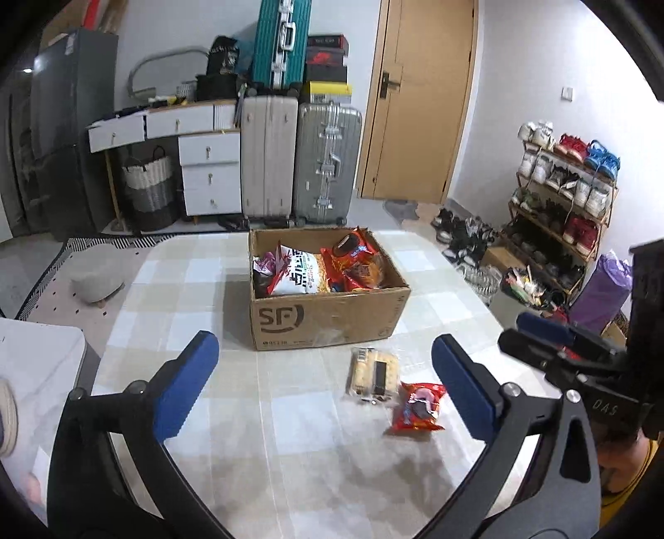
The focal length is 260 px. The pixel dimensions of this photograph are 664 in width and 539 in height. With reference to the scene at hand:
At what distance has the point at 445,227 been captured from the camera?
2151 millimetres

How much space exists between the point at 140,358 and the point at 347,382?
0.320 metres

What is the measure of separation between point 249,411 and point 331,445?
110 mm

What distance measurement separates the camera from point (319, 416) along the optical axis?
0.281 m

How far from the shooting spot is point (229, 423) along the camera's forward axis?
0.254 meters

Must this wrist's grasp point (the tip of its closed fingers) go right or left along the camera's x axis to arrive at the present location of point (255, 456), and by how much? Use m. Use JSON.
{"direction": "left", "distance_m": 0.086}

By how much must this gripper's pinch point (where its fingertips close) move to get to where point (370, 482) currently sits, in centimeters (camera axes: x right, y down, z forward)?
(4.7, 21.2, 7.8)

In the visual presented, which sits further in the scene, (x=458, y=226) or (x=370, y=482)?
(x=458, y=226)

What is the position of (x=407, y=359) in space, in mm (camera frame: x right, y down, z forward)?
(123, 147, 370)

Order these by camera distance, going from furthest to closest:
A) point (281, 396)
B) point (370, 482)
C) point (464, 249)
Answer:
point (464, 249) → point (281, 396) → point (370, 482)

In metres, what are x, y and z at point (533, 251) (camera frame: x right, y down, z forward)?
(1.616, -0.120, 1.532)

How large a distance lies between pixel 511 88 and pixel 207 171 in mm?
2851

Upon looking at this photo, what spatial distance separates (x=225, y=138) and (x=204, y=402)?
4.735 ft

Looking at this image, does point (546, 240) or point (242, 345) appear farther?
point (546, 240)

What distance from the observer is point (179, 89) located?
1.313 metres

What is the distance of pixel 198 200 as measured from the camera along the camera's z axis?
147.2cm

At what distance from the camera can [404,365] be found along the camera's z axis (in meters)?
0.359

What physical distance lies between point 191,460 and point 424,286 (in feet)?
1.755

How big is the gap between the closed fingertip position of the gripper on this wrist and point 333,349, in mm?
262

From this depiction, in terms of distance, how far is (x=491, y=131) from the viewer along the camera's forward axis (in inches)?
79.41

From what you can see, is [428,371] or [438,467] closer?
[438,467]

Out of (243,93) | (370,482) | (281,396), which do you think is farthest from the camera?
(243,93)

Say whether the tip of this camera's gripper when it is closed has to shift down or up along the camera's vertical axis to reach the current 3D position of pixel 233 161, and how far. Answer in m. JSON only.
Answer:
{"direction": "up", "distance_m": 0.671}

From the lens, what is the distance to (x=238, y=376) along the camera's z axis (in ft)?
1.025

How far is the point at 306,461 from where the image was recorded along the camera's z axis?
228 millimetres

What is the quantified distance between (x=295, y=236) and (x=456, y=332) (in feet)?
1.129

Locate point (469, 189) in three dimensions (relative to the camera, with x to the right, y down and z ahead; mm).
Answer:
(1627, -897, 2548)
